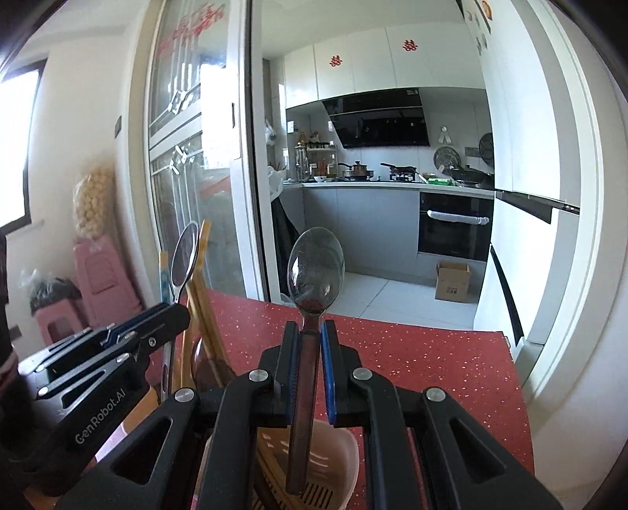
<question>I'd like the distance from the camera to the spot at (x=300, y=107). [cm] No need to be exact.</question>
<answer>201 centimetres</answer>
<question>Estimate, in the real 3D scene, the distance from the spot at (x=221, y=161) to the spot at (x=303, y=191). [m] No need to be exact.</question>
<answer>1.64 metres</answer>
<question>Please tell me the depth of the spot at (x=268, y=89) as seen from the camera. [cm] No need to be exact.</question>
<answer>204 centimetres</answer>
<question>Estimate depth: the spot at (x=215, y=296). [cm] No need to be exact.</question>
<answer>59 centimetres</answer>
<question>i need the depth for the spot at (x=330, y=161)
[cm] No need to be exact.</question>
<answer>233 centimetres</answer>
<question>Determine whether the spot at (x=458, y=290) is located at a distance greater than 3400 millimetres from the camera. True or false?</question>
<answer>false</answer>
